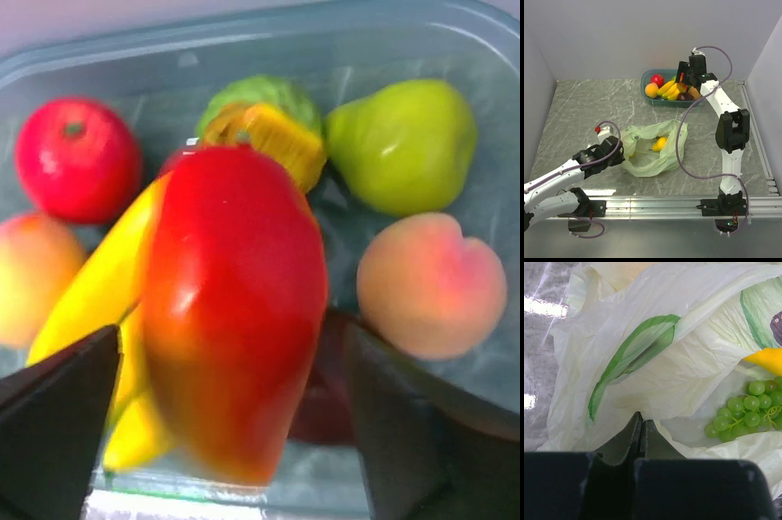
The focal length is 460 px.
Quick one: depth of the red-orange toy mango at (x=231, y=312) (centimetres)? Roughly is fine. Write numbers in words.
Fourteen centimetres.
